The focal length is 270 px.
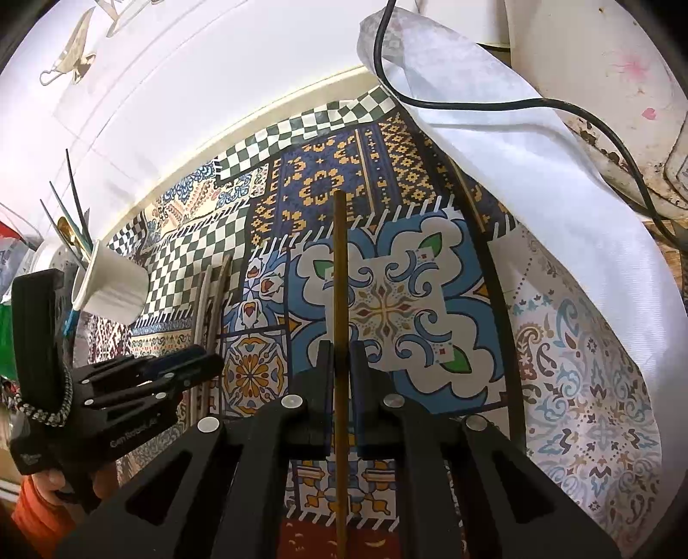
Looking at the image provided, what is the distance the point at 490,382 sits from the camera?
0.12 m

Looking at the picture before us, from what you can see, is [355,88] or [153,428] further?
[355,88]

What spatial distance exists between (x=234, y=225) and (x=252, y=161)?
0.309ft

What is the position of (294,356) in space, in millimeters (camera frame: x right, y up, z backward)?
(-28, -48, -172)

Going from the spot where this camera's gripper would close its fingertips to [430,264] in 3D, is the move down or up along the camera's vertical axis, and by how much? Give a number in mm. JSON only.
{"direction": "up", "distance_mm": 49}

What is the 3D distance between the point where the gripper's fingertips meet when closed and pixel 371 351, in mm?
30

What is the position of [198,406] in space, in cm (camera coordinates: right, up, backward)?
(-11.7, -10.4, -18.6)

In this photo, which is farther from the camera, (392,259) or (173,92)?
(173,92)

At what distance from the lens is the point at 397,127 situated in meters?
0.22

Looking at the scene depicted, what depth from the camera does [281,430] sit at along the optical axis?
0.220 ft

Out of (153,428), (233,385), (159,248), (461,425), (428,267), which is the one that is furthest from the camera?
(159,248)

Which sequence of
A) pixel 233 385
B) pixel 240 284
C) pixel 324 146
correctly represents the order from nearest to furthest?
pixel 233 385 < pixel 240 284 < pixel 324 146

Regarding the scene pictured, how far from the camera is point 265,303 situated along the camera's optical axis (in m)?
0.19

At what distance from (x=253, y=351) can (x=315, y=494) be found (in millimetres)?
110

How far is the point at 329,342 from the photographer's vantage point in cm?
11.6

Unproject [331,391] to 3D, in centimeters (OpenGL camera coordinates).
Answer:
(-0.2, -3.7, -8.5)

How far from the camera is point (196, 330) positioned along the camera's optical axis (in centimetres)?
21.6

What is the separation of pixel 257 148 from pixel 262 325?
0.21m

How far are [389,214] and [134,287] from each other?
0.30 meters

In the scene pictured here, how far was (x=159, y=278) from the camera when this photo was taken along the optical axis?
278 mm

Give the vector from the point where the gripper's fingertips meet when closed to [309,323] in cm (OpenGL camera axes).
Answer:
(-1.9, 1.1, -4.5)

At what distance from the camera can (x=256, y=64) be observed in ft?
0.65

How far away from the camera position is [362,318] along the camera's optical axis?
0.530 feet

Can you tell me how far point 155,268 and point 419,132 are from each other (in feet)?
1.14

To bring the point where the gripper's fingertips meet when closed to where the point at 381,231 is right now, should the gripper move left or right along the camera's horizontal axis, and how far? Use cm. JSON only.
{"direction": "right", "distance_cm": 3.0}

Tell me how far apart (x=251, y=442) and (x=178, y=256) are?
0.898ft

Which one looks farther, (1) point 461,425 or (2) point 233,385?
(2) point 233,385
